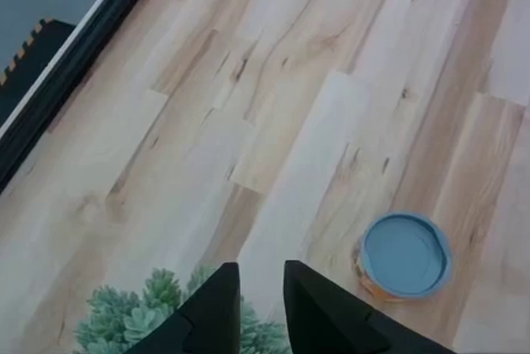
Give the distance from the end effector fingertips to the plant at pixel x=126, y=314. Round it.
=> I estimate 0.12 m.
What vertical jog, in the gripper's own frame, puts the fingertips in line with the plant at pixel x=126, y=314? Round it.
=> Move the gripper 0.06 m down.
